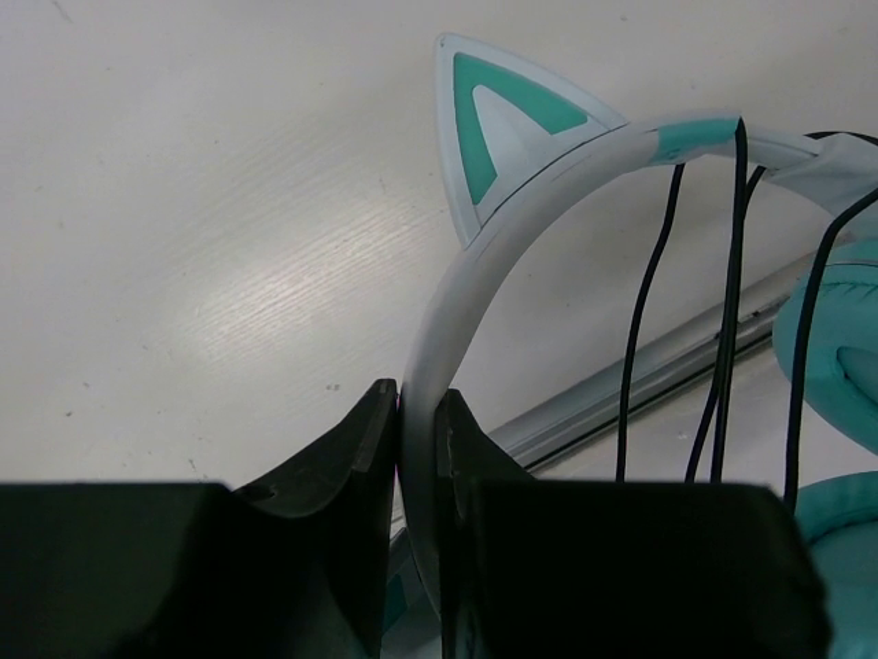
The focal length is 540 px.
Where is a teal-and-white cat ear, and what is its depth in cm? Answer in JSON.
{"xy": [511, 116], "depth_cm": 13.0}
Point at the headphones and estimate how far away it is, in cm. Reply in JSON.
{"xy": [528, 143], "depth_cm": 13.0}
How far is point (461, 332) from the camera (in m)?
0.135
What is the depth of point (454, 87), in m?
0.129
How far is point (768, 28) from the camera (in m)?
0.339
